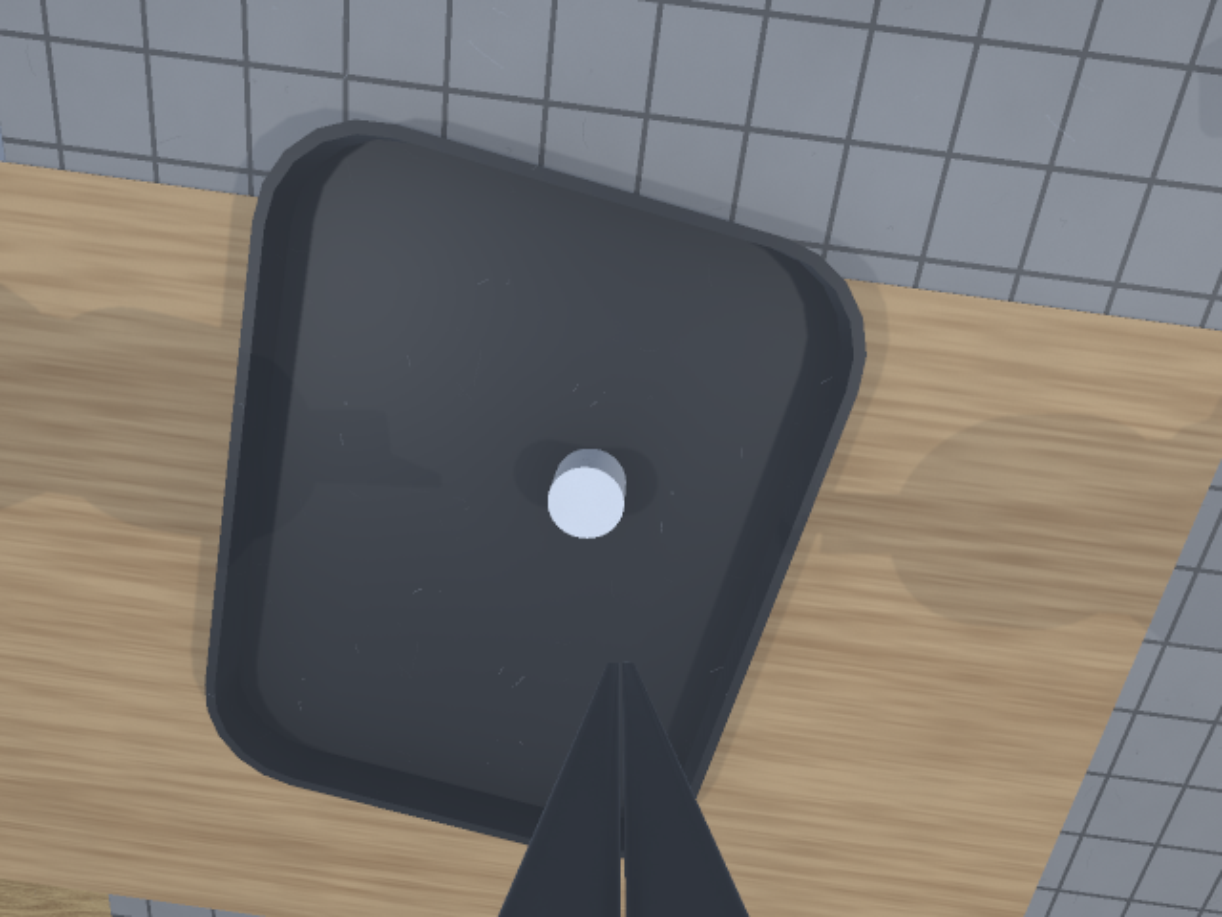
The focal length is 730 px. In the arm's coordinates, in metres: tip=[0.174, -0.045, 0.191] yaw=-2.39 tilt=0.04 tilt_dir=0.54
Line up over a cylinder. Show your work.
Cylinder: at (587, 493)
Where the gripper would land: (630, 517)
Error right in the image ≈ -0.015 m
Error up in the image ≈ 0.018 m
Image right, in the arm's axes = (cos(yaw), sin(yaw)) = (cos(-2.39), sin(-2.39)) = (-0.731, -0.683)
Image up, in the arm's axes = (-sin(yaw), cos(yaw)) = (0.683, -0.731)
Move = error right × image right + error up × image up = -0.015 × (-0.731, -0.683) + 0.018 × (0.683, -0.731) = (0.023, -0.003) m
Target = tip + move = (0.174, -0.045) + (0.023, -0.003) = (0.197, -0.048) m
Distance to move = √(0.023² + (-0.003)²) = 0.023 m
Lined up already (within 0.02 m)? 0.023 ≥ 0.02, so no
